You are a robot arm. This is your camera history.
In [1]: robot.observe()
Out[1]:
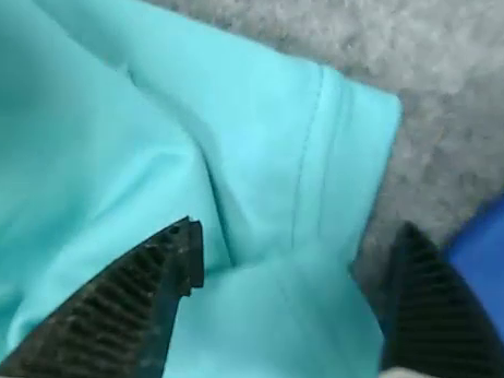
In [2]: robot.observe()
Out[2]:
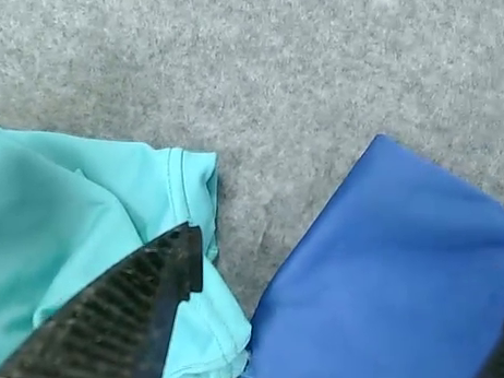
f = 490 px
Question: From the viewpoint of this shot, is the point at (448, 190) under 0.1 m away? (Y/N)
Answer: N

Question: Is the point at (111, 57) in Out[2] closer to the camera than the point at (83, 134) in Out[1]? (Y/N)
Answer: N

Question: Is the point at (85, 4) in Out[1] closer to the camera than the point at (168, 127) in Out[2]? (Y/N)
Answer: Y

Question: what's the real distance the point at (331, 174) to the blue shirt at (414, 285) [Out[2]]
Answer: approximately 0.079 m

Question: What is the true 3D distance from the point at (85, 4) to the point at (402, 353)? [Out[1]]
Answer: approximately 0.113 m

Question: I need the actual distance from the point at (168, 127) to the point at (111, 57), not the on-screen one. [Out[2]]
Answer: approximately 0.051 m

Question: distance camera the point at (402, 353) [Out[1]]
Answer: approximately 0.089 m

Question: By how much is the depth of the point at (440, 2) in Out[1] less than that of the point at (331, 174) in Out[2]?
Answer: 0.160 m

